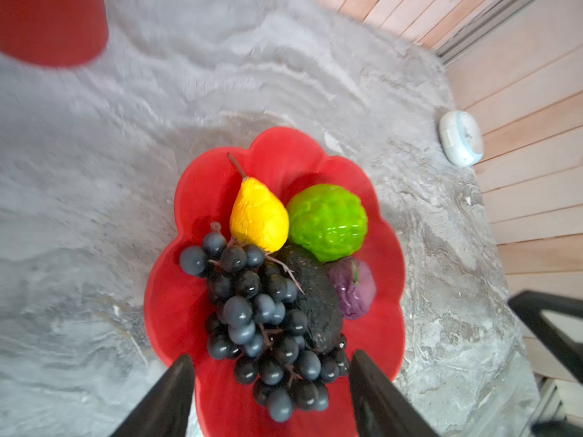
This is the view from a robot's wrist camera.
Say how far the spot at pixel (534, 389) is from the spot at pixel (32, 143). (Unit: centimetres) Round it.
roughly 82 centimetres
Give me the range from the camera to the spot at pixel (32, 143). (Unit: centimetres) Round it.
roughly 16 centimetres
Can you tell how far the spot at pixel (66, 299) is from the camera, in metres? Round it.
roughly 0.16 metres
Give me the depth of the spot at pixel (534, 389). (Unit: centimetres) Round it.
roughly 51 centimetres
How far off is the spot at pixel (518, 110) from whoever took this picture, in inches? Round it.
roughly 23 inches
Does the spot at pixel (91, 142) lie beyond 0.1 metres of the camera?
yes
